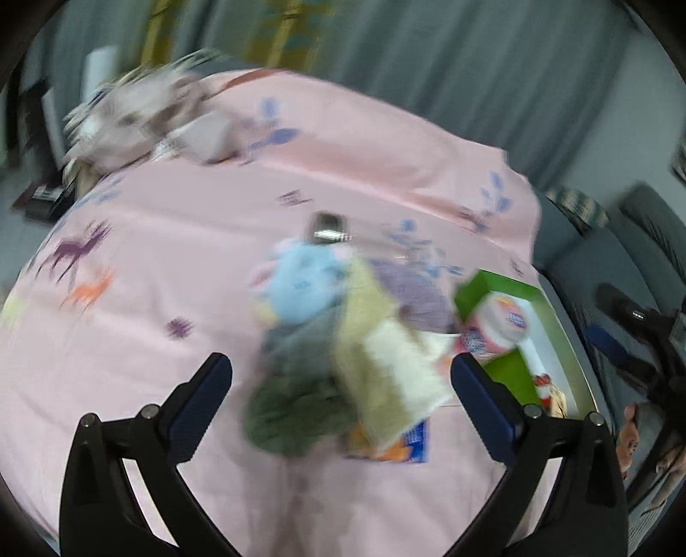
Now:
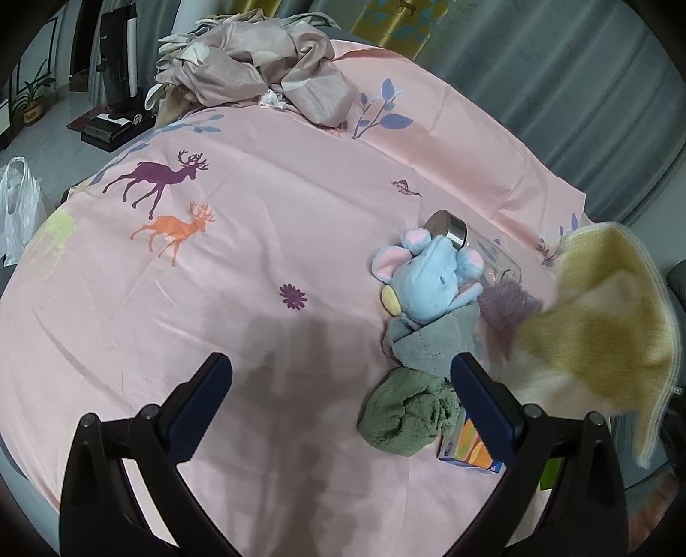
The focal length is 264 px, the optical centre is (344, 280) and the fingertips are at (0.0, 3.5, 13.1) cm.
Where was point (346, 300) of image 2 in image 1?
[229, 321]
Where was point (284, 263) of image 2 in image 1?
[173, 301]
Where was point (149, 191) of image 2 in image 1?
[68, 266]
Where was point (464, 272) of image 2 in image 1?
[332, 269]
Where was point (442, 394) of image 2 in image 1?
[327, 393]
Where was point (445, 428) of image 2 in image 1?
[335, 426]
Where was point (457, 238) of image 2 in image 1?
[334, 235]
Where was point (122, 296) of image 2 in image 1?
[61, 353]
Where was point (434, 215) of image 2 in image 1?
[309, 219]
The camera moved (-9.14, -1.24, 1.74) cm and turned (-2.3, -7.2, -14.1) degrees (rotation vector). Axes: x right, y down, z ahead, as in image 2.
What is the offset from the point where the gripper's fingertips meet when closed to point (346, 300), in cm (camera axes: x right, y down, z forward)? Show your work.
In image 1: (229, 321)
Lens distortion: too large to triangulate
Depth by eye ≈ 23.6 cm
Right of the camera = (x - centre x) · depth / focal length = (346 - 344) · 23.6 / 264 = 0.2 cm
Down from the camera = (y - centre y) · depth / focal length = (300 - 280) · 23.6 / 264 = 1.8 cm
Offset = (right, down, depth) - fingertips = (0.2, 1.8, 23.6) - (0.0, 3.5, 13.1) = (0.2, -1.7, 10.5) cm
Would the fingertips close on that exact spot? no
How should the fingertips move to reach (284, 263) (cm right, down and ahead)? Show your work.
In image 1: (173, 301)
Lens distortion: too large to triangulate
Depth by eye ≈ 22.7 cm
Right of the camera = (x - centre x) · depth / focal length = (284 - 344) · 22.7 / 264 = -5.2 cm
Down from the camera = (y - centre y) · depth / focal length = (263 - 280) · 22.7 / 264 = -1.5 cm
Offset = (right, down, depth) - fingertips = (-5.2, -1.5, 22.7) - (0.0, 3.5, 13.1) = (-5.2, -5.0, 9.6) cm
Would the fingertips close on that exact spot? no
